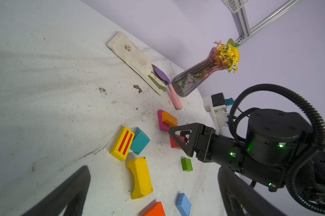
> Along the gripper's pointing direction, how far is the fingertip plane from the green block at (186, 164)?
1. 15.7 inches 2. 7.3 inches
2.
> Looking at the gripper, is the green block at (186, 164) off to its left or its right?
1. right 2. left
1.
